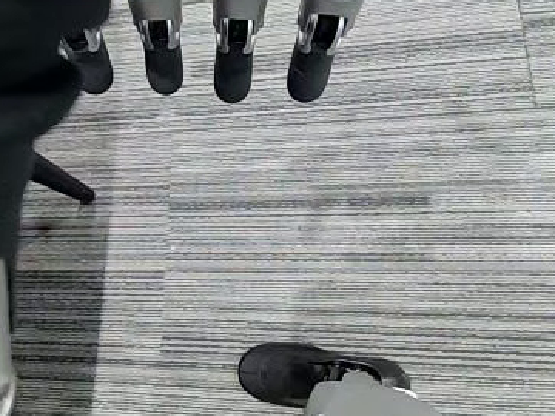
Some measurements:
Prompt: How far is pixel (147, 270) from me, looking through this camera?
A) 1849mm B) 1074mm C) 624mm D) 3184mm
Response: C

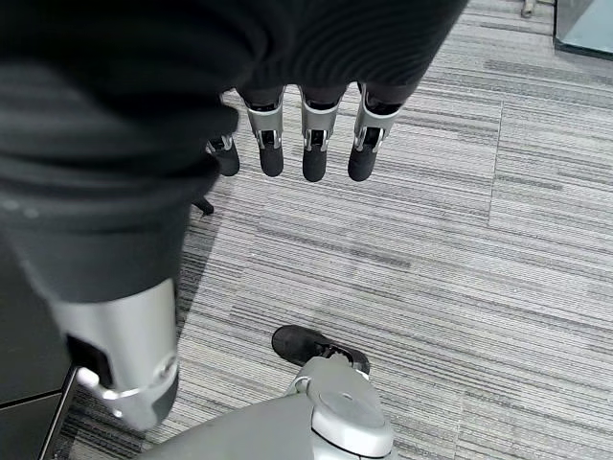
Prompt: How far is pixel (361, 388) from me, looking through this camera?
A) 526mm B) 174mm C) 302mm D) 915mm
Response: C

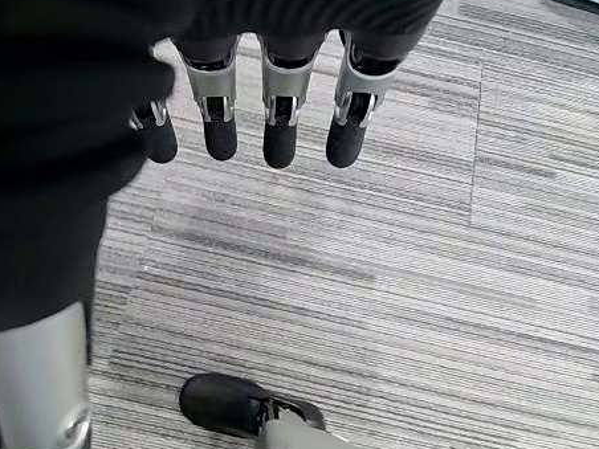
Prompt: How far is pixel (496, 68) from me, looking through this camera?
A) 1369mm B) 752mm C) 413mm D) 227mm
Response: B

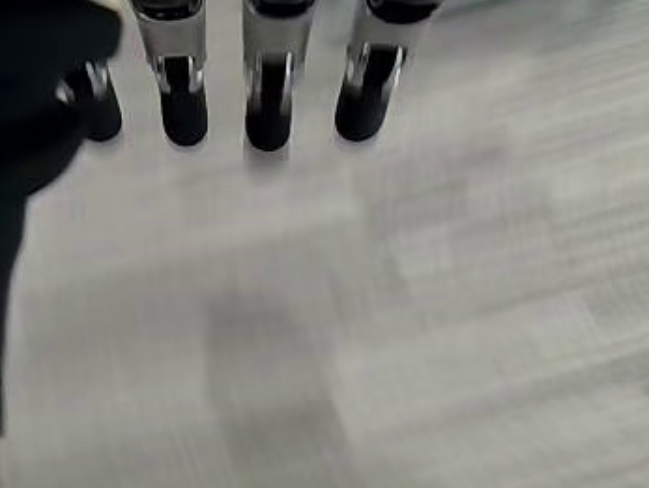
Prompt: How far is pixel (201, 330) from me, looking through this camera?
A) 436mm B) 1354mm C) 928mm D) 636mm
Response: D

